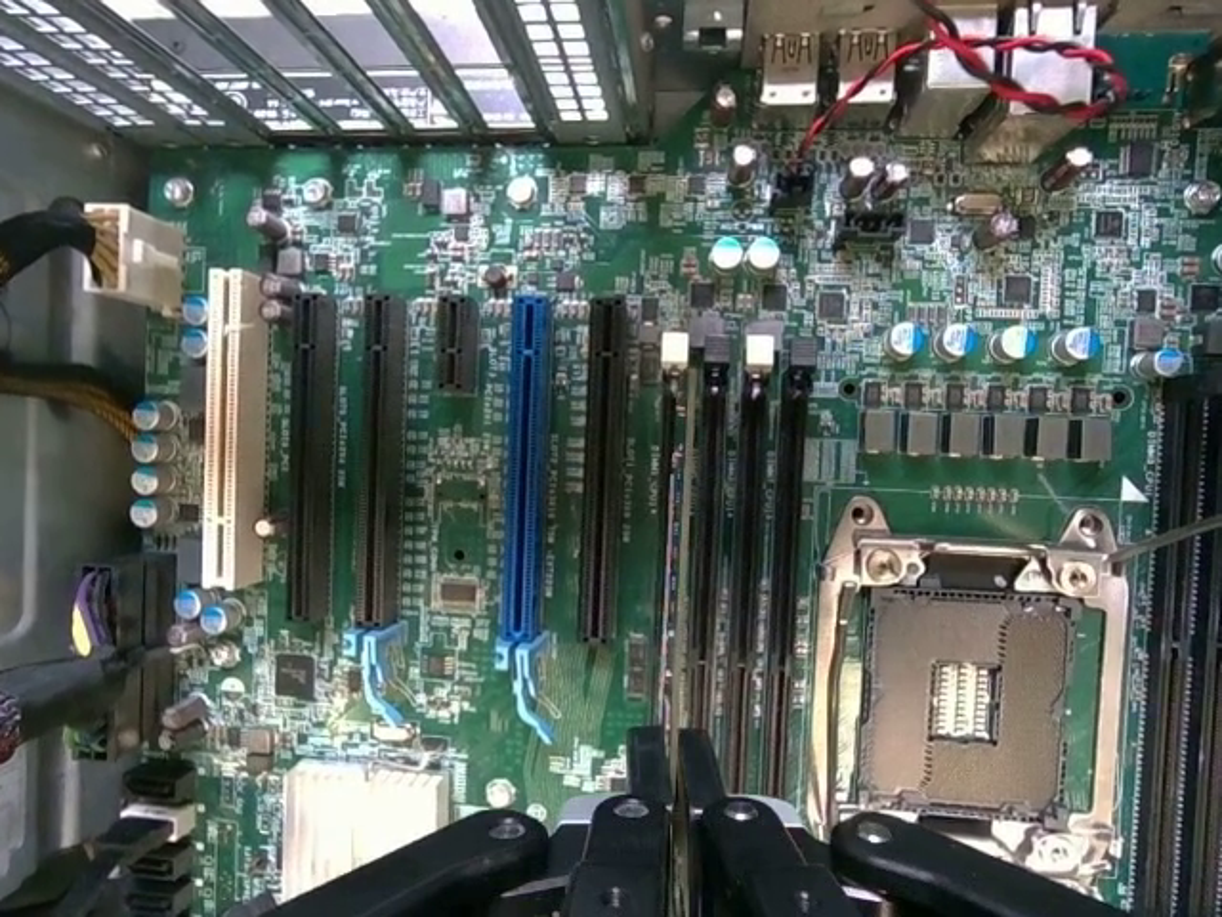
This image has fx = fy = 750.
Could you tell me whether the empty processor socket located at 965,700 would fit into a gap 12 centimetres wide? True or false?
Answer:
true
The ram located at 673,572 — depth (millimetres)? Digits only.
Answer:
200
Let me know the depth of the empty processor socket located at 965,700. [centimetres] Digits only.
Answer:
19.3
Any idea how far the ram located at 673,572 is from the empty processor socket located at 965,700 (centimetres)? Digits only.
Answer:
8.2
